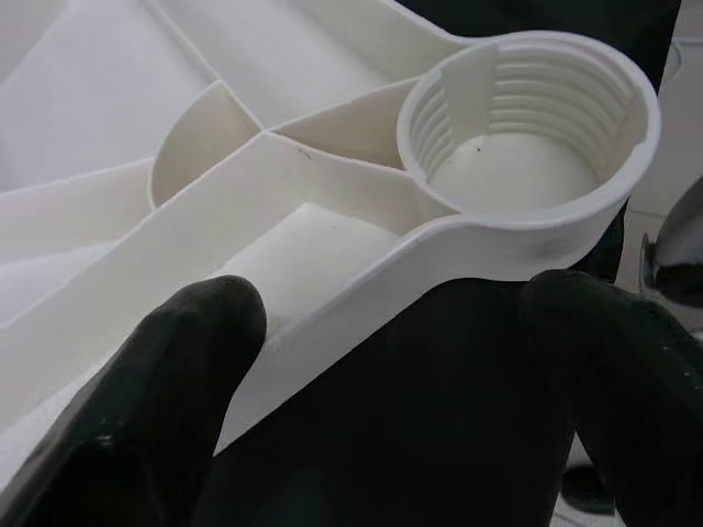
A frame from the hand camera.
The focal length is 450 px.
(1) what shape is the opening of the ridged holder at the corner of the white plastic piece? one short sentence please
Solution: it's round.
(2) Which of these is closer to the viewer: the point at (359, 52) or the point at (435, 166)? Use a full sentence.
Solution: Looking at the point at (359, 52) and the point at (435, 166), what sits nearer the lens is the point at (435, 166).
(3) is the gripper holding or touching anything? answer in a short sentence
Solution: the dark fingers are around the edge of a white plastic tray, but it's not clear if they're gripping it.
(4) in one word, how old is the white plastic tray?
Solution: unknown
